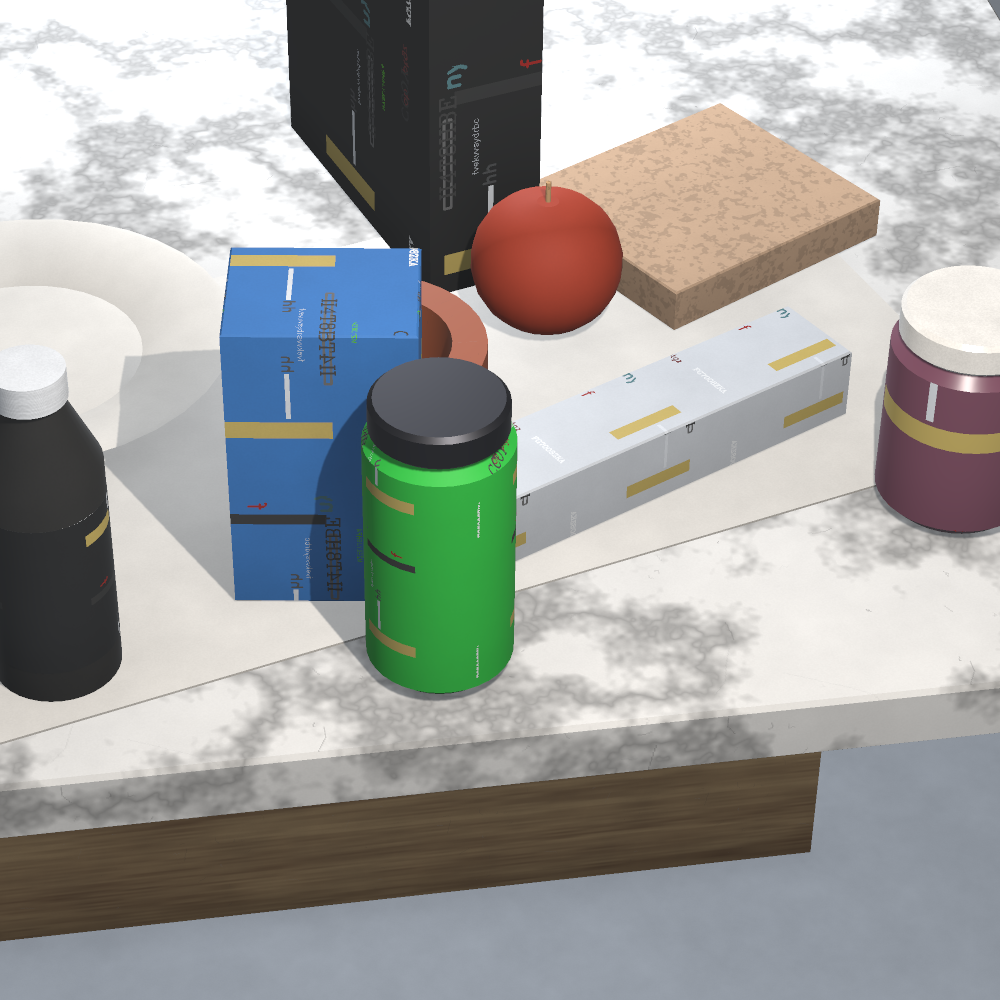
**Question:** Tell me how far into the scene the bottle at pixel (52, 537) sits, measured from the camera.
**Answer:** 1.10 meters

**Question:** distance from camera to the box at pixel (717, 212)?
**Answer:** 1.39 meters

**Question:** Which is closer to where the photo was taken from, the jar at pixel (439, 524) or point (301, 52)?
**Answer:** the jar at pixel (439, 524)

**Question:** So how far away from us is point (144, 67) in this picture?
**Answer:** 1.54 meters

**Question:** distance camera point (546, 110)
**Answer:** 1.51 meters

